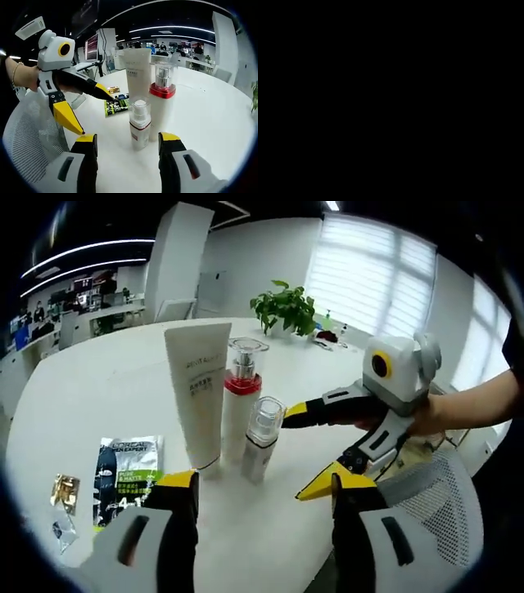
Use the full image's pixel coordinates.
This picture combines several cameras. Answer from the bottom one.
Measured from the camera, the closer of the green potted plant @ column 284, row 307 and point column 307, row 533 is point column 307, row 533.
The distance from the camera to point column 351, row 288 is one hundred seventy-three centimetres.
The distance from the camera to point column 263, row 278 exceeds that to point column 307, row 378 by one hundred seventy-two centimetres.
